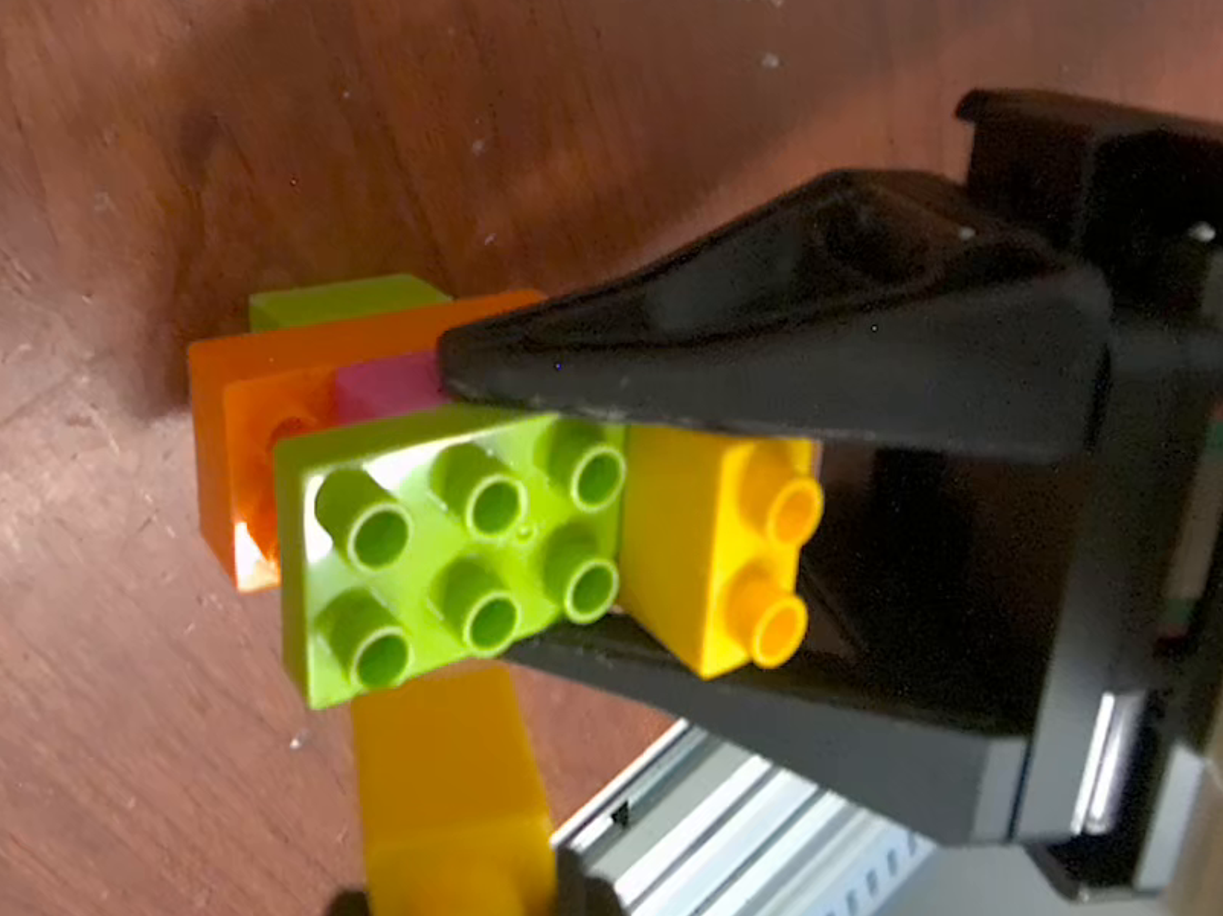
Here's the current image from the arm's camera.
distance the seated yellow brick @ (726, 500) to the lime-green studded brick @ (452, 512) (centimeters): 4
